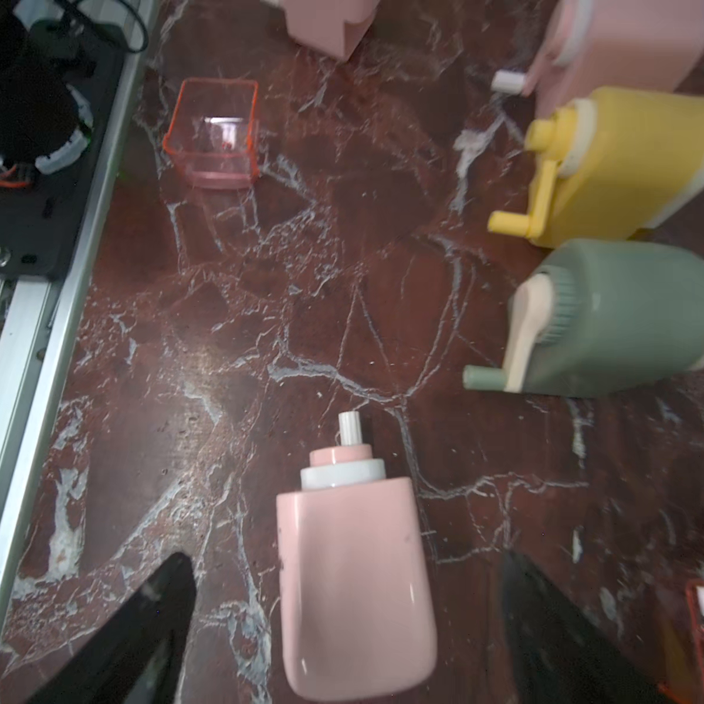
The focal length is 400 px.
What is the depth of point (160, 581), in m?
0.083
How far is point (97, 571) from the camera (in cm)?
20.9
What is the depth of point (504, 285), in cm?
25.4
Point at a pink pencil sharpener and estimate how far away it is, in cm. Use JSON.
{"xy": [354, 579], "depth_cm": 13.7}
